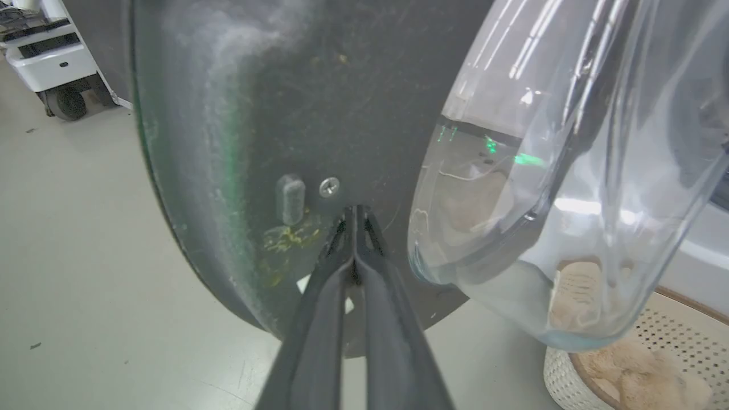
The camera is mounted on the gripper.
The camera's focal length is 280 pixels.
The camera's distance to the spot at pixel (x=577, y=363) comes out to 16in.
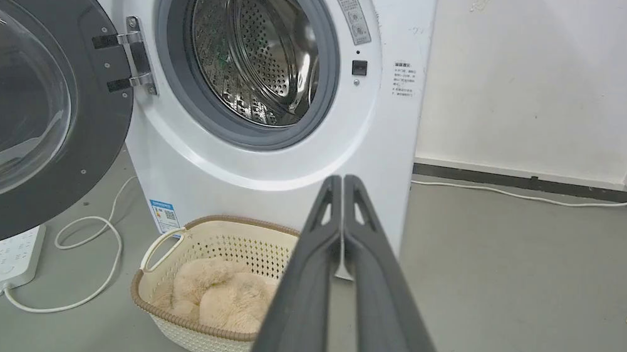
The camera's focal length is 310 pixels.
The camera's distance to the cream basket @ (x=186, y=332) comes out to 20in.
